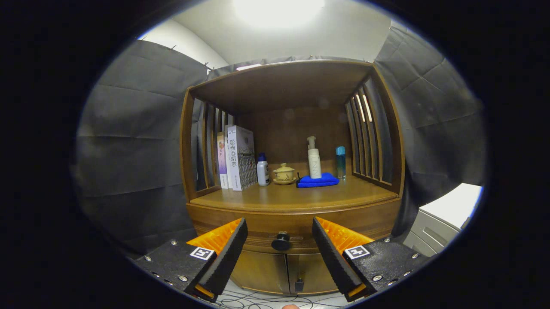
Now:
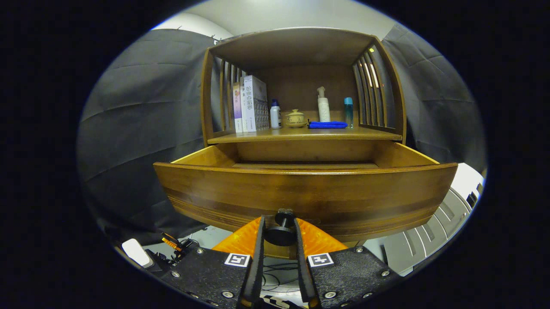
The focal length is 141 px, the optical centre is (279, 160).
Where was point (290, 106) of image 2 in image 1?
[278, 158]
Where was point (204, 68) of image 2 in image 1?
[183, 115]
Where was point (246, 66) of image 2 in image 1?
[233, 109]
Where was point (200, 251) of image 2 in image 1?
on the gripper
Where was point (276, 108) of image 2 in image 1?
[263, 163]
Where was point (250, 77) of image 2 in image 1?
[234, 128]
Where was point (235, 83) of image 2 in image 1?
[219, 132]
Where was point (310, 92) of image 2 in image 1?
[300, 140]
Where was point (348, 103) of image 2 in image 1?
[340, 153]
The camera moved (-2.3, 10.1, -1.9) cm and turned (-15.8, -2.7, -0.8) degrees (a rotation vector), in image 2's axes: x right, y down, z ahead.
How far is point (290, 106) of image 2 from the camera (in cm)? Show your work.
In image 1: (278, 158)
Lens distortion: too large to triangulate
Depth ≈ 61.3 cm
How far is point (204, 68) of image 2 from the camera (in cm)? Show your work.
In image 1: (183, 115)
Lens distortion: too large to triangulate
Depth ≈ 28.5 cm
